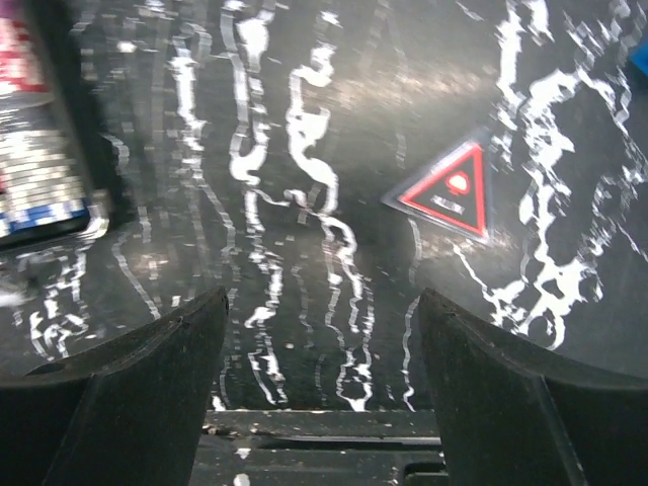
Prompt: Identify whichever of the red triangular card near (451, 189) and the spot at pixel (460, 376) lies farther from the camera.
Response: the red triangular card near (451, 189)

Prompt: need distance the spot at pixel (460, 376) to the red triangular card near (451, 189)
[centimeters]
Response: about 15.2 centimeters

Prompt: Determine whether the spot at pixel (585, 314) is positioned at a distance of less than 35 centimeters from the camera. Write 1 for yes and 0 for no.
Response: 1

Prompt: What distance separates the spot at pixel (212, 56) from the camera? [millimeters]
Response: about 237 millimeters

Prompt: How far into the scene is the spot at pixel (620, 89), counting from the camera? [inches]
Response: about 8.6 inches

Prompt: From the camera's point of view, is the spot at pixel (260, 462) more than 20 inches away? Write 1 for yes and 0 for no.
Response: 0

